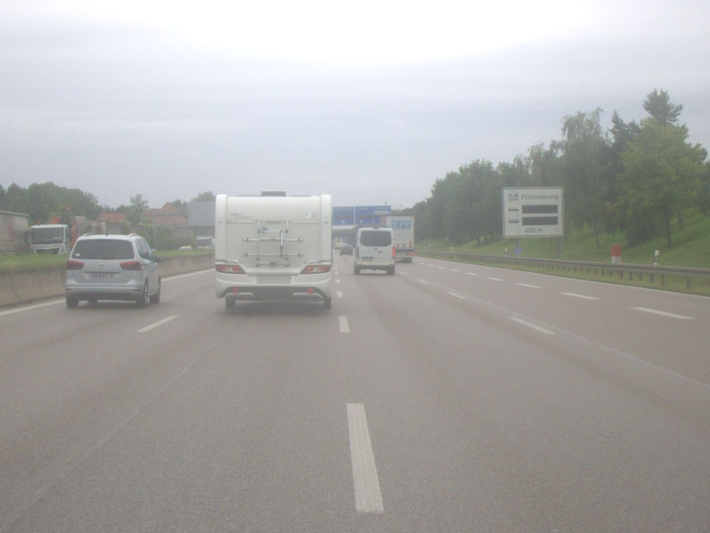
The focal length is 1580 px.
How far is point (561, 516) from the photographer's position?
890 cm

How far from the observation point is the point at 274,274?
104 ft

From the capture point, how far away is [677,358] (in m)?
21.3

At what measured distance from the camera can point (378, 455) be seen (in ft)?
37.1

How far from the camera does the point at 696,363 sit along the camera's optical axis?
20175 mm

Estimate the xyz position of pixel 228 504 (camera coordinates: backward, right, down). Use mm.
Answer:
(-9053, -723, 1355)

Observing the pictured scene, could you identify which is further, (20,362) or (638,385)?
(20,362)

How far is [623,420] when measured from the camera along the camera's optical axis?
45.1 feet

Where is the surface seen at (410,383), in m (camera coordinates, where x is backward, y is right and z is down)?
(-17.06, 0.59, 1.26)

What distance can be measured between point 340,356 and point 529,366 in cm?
276

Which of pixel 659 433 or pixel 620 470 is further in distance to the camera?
pixel 659 433

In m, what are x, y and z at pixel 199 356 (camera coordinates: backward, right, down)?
(-20.82, -2.05, 1.18)

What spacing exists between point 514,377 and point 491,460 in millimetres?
6911

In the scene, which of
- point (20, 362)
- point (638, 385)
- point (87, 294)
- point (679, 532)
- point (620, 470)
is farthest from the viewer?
point (87, 294)

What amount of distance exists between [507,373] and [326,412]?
493 cm

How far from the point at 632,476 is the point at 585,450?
110cm

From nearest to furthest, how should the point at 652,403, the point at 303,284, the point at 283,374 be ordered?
the point at 652,403 < the point at 283,374 < the point at 303,284

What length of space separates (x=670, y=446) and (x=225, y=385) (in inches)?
236

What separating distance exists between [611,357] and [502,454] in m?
10.3

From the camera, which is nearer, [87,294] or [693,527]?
[693,527]

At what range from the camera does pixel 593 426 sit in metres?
13.2

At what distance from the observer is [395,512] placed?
8903 millimetres

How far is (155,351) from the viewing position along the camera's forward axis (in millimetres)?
21682
